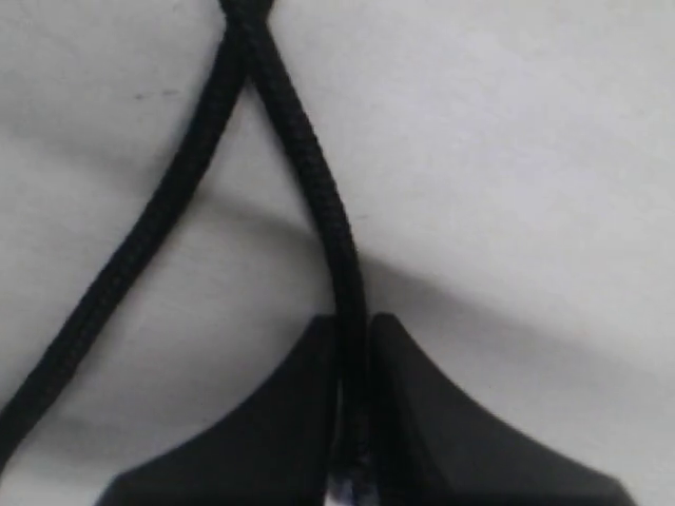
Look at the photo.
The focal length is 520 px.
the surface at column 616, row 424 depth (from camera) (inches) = 6
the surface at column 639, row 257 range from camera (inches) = 5
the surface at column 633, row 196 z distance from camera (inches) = 5
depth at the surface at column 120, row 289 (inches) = 4
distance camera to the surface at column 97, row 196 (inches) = 4
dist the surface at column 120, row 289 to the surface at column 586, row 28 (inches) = 4
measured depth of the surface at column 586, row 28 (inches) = 4
